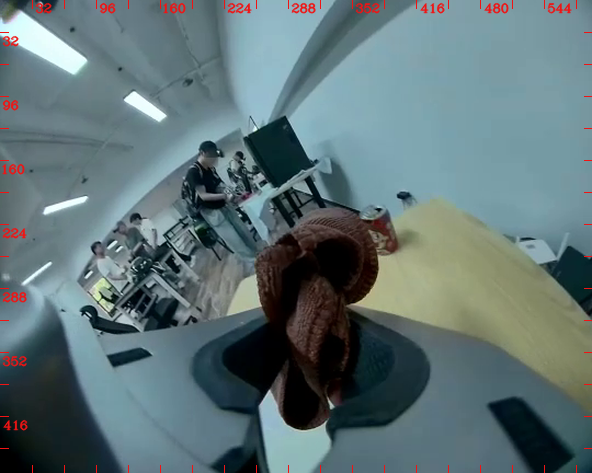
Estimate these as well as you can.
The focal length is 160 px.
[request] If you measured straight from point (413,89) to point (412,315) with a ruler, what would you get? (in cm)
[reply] 87.8 cm
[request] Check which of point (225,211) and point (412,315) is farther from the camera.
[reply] point (225,211)
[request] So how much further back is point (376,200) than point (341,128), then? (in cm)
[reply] 18.2 cm
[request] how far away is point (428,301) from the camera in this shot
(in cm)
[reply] 18.1 cm
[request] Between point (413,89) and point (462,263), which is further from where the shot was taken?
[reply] point (413,89)
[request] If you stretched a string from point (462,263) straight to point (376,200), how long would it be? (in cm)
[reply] 125.2 cm
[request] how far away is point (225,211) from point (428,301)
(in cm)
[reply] 196.7 cm
